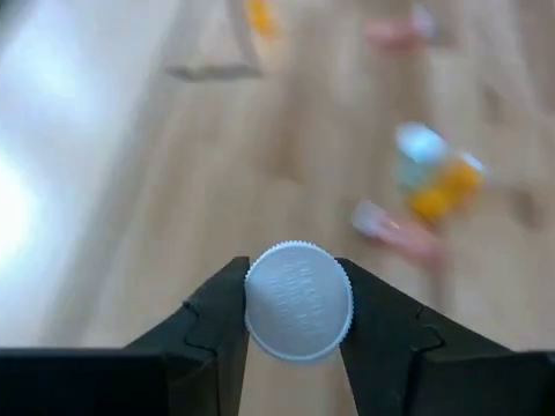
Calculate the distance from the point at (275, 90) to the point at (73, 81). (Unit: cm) 32.1 centimeters
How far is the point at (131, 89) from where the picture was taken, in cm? 50.4 centimeters
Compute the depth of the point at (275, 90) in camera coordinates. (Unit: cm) 44.6 centimeters
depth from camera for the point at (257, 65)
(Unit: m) 0.476 meters
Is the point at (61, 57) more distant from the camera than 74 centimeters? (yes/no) no
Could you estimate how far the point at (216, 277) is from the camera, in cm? 8.8 centimeters
